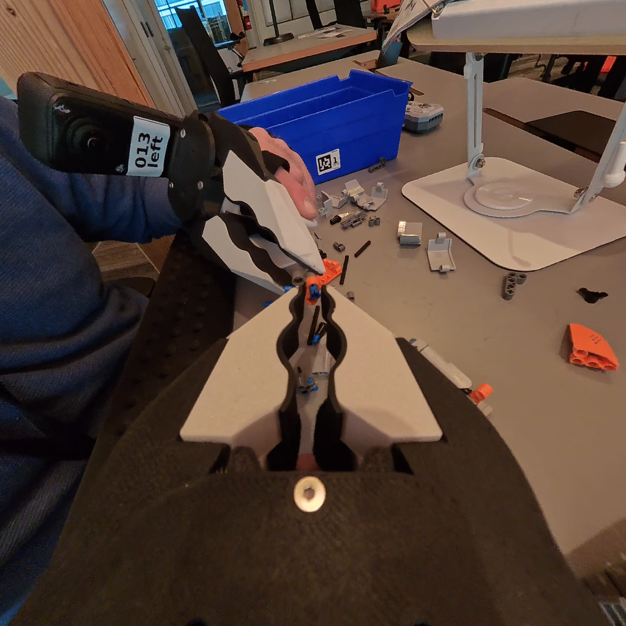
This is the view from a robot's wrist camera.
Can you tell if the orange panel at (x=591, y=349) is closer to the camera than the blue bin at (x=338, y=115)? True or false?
true
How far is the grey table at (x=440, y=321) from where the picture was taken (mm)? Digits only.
239
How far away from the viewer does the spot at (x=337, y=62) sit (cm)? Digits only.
134.8
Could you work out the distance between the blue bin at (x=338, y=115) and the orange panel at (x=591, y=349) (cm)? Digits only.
40.0
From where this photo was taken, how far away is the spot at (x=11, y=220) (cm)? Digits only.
21.7
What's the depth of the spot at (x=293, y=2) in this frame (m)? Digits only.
4.901
